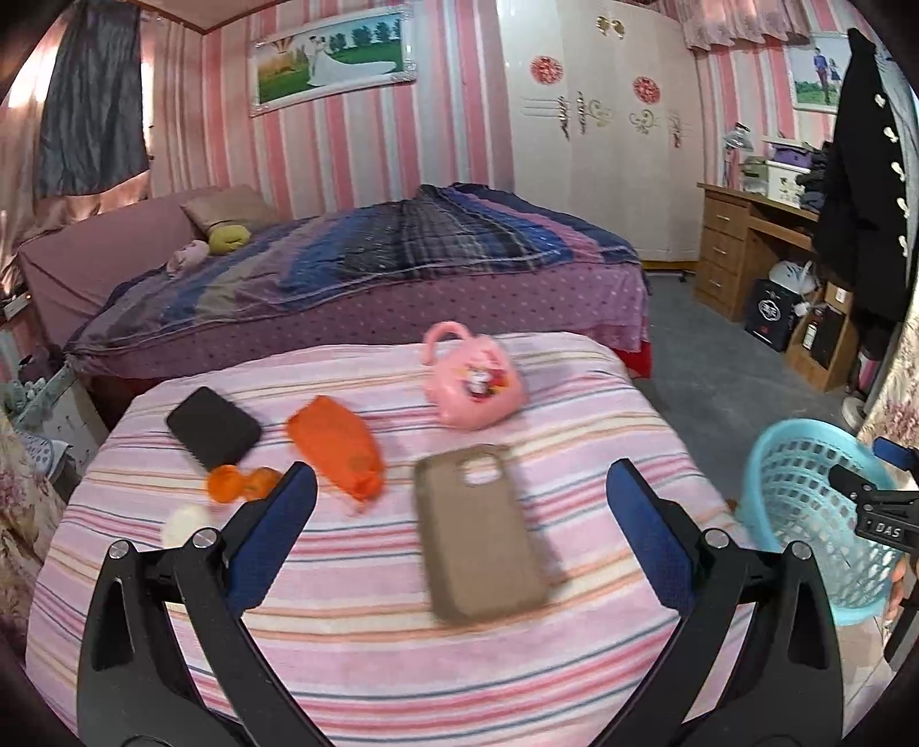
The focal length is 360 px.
The pink bag width in centimetres? Roughly is fine. Reply in plain English.
Answer: The physical width of the pink bag comes out to 8 cm.
Which is farther away in this picture, the bedspread @ (346, 628) or the pink bag? Reply in plain English.
Answer: Of the bedspread @ (346, 628) and the pink bag, the more remote from the camera is the pink bag.
How far are the bedspread @ (346, 628) and the black case @ (218, 434) from each other in centimetres? Roughly is fine. Reply in plain English.
Answer: The distance from the bedspread @ (346, 628) to the black case @ (218, 434) is 25 cm.
